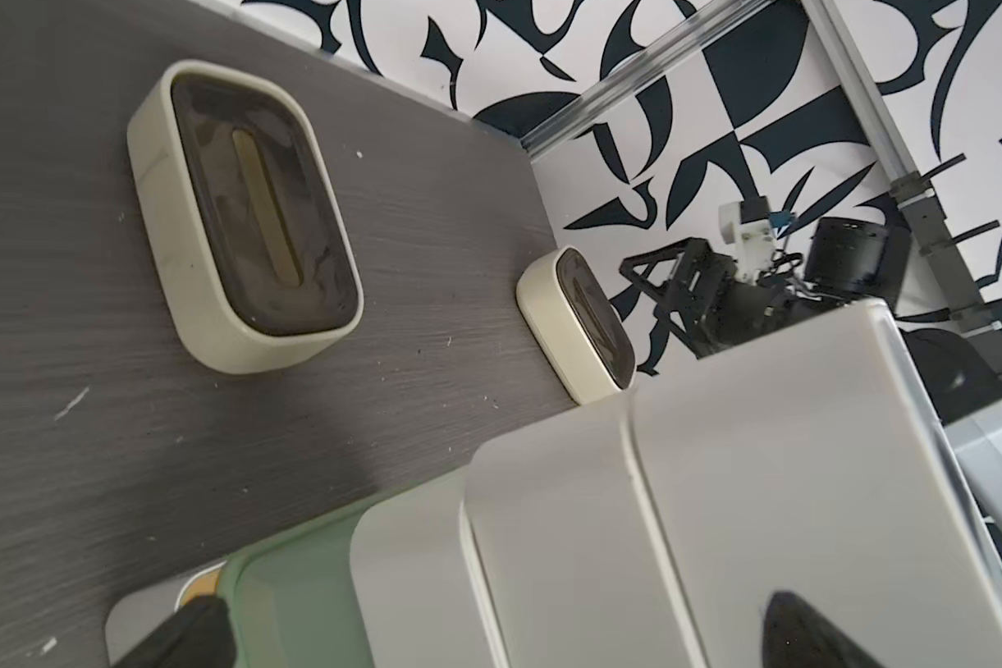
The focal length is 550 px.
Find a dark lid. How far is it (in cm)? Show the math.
Location: (268, 217)
Edge pixels: (226, 83), (305, 333)
Apparent size = sqrt((305 - 226)^2 + (333 - 83)^2) = 262 px
Physical size: about 18.1 cm
Distance = focal length * physical size / apparent size = 550 * 18.1 / 262 = 38.0 cm
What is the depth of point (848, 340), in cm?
12.0
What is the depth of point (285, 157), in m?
0.419
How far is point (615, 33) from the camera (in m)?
0.806
